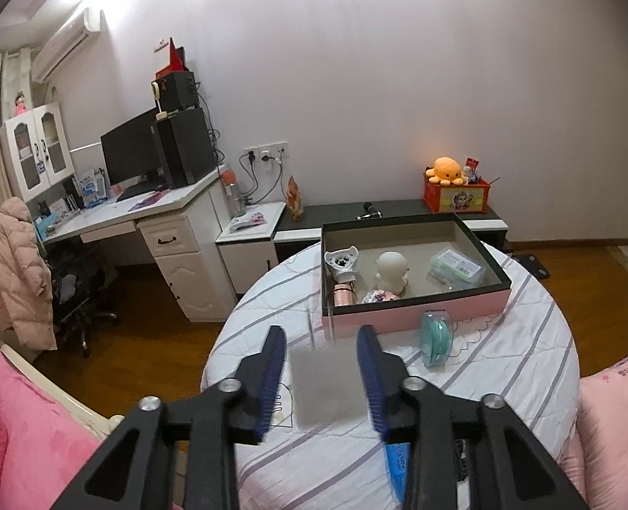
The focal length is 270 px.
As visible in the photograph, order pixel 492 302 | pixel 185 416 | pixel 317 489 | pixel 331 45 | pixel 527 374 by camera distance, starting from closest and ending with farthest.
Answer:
pixel 185 416 < pixel 317 489 < pixel 527 374 < pixel 492 302 < pixel 331 45

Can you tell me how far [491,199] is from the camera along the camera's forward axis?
1393 mm

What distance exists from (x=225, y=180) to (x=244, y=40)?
794 millimetres

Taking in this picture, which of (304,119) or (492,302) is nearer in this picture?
(492,302)

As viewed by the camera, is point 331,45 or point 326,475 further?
point 331,45

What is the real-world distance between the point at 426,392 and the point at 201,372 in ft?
4.350

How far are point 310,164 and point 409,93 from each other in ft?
2.200

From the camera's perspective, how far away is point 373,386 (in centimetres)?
8.1

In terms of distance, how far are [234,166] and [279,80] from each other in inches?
21.66

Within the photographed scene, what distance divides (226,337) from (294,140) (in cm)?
122.0

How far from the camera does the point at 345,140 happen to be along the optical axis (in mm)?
1333

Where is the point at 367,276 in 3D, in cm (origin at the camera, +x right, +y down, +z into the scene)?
(9.2, 3.7, 46.0)

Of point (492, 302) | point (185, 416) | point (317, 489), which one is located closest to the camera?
point (185, 416)

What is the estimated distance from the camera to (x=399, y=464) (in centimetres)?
19.3

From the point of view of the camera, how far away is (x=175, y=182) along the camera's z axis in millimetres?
1173

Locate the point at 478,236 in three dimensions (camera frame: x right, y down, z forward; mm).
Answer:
(811, -97, 1160)

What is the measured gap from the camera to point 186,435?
0.060 meters

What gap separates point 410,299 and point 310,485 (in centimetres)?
24.9

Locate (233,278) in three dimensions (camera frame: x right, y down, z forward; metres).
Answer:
(-0.436, 0.124, 1.416)

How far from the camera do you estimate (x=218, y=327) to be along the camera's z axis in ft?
4.553

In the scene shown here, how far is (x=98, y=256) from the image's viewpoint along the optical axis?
1743 millimetres

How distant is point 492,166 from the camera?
4.232 ft

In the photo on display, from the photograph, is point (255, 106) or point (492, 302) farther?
point (255, 106)
